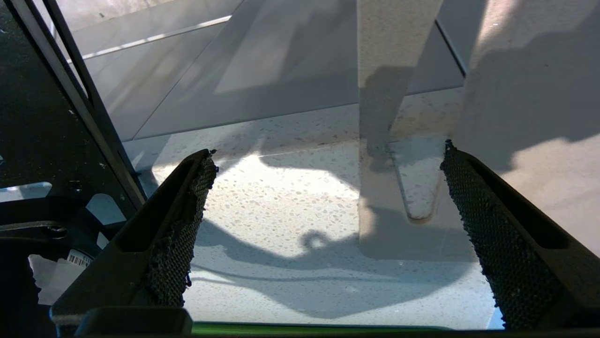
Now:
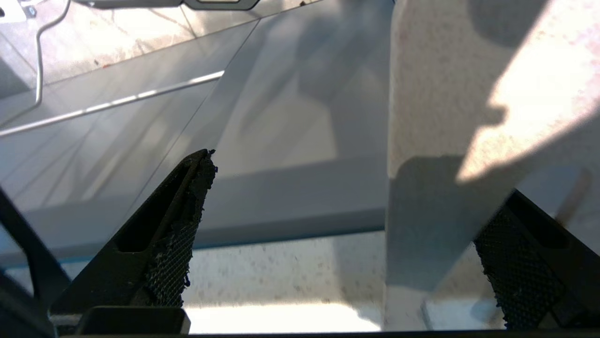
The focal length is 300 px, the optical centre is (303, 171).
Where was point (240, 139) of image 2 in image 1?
[245, 65]
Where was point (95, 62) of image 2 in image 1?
[101, 15]
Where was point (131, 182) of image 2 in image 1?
[146, 101]
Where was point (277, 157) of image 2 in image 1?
[279, 76]
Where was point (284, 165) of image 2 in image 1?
[285, 80]
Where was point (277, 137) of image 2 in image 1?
[280, 62]
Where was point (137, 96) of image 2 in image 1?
[146, 40]
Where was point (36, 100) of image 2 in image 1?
hidden
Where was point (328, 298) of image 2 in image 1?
[318, 144]
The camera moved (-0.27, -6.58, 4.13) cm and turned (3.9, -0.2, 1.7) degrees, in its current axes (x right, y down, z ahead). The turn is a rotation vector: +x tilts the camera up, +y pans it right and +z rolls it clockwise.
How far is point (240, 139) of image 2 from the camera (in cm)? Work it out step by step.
Match in image 1: (245, 65)
Lens distortion: small
Corrected for the turn = (245, 65) rotated by (-3.9, 0.2, -1.7) degrees = (245, 89)
Disparity in y = 89 − 139 = -50 px
Pixels from centre = 89 − 171 = -82 px
Depth = (focal length × move down − pixels from centre × move ahead) ÷ disparity = (300 × (-6.58) − (-82) × 4.13) ÷ (-50) = (-1974 − (-338.66)) ÷ (-50) = -1635.34 ÷ (-50) = 32.7 cm
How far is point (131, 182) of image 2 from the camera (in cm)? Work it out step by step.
Match in image 1: (146, 101)
Lens distortion: small
Corrected for the turn = (146, 101) rotated by (-3.9, 0.2, -1.7) degrees = (148, 127)
Disparity in y = 127 − 182 = -55 px
Pixels from centre = 127 − 171 = -44 px
Depth = (focal length × move down − pixels from centre × move ahead) ÷ disparity = (300 × (-6.58) − (-44) × 4.13) ÷ (-55) = (-1974 − (-181.72)) ÷ (-55) = -1792.28 ÷ (-55) = 32.6 cm
